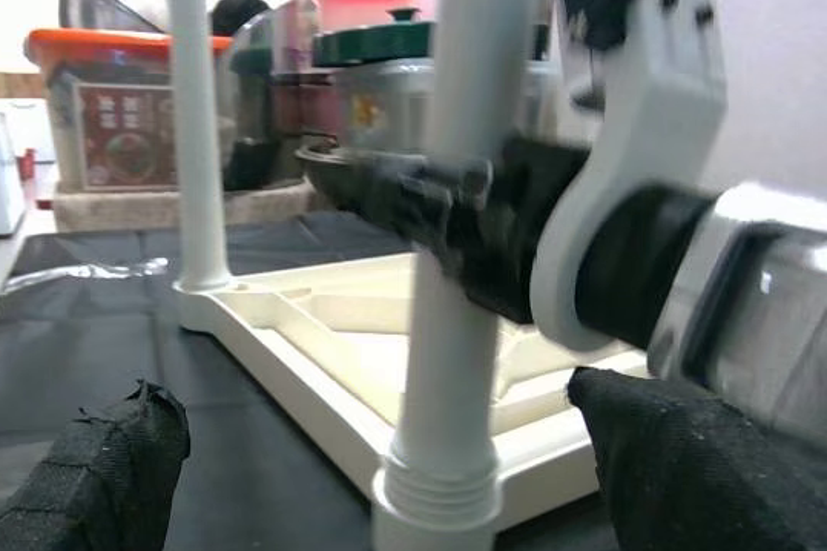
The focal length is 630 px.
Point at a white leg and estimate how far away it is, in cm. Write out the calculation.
Pixel: (204, 273)
Edges: (175, 134), (216, 133)
Apparent size = sqrt((216 - 175)**2 + (134 - 133)**2) = 41 px
True size ~ 3.2 cm
Depth = focal length * true size / apparent size = 630 * 3.2 / 41 = 49.2 cm
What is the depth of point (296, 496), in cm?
32.0
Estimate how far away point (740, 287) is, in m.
0.149
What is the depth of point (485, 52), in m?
0.194
